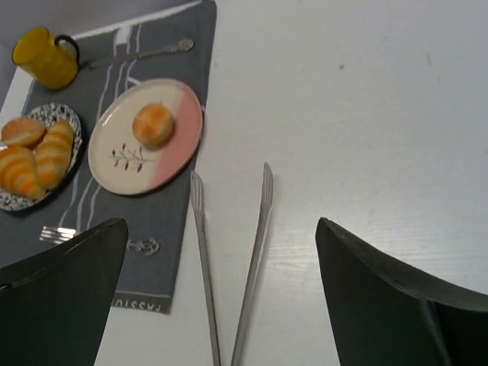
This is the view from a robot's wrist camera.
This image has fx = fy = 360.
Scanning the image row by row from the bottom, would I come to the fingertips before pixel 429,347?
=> No.
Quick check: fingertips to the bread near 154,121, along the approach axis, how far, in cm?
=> 33.5 centimetres.
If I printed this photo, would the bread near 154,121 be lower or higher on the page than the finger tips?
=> Higher.
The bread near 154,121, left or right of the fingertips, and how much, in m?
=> Left by 0.116 metres.
